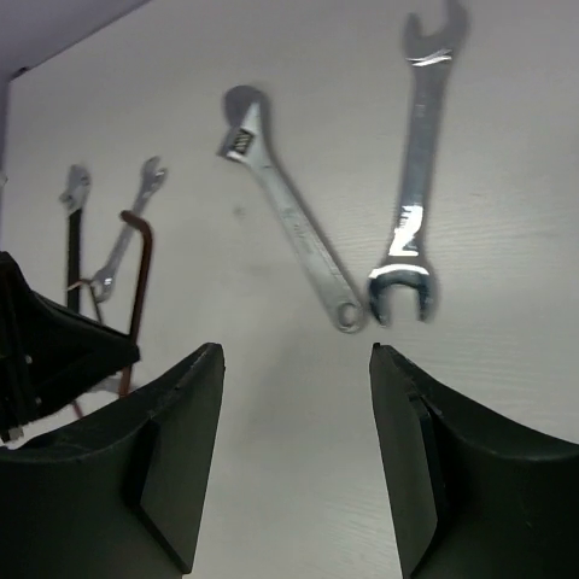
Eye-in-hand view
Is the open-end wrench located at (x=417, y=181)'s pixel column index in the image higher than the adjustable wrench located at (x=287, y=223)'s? Yes.
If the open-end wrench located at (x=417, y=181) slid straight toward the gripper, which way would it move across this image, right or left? Left.
